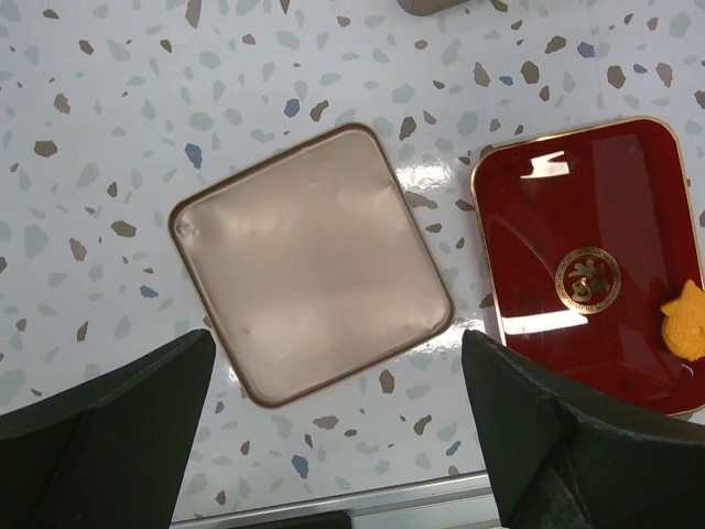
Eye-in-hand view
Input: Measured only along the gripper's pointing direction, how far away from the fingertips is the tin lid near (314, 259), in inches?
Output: 6 inches along the approach axis.
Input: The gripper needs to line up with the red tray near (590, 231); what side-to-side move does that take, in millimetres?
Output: Estimate: 200 millimetres to the right.
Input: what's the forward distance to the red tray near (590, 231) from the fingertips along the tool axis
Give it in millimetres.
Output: The red tray near (590, 231): 175 millimetres.
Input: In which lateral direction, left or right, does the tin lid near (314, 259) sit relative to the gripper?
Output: Left!
